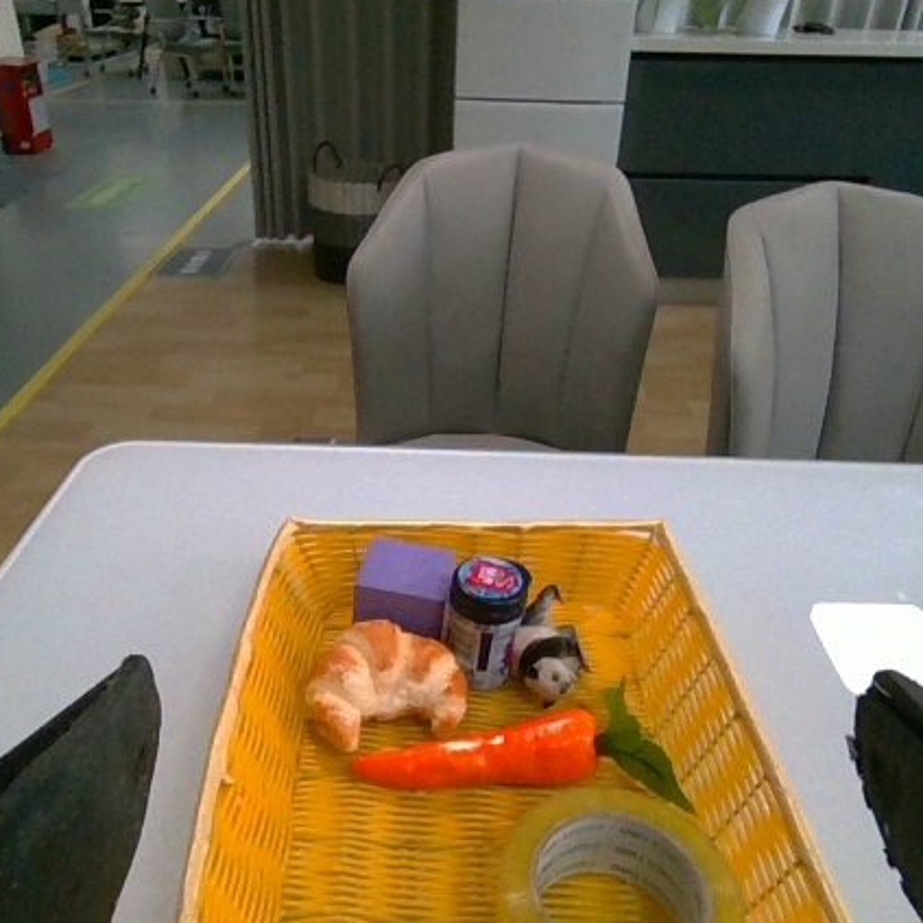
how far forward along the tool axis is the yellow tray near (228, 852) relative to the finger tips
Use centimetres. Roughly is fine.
19 cm
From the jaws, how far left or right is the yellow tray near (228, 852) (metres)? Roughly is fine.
left by 0.10 m
